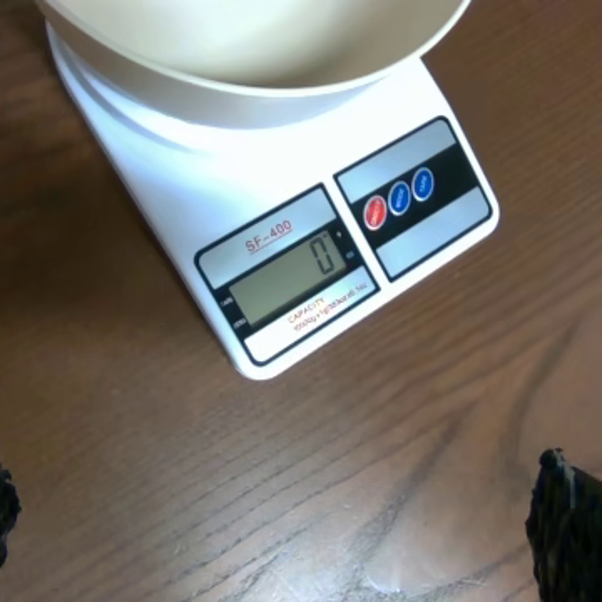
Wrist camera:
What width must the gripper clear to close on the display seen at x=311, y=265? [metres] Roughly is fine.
About 0.02 m.

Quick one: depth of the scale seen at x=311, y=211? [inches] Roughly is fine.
About 9 in.

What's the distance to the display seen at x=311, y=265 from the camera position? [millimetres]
About 237 mm.

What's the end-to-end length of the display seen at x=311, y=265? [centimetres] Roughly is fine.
About 5 cm.

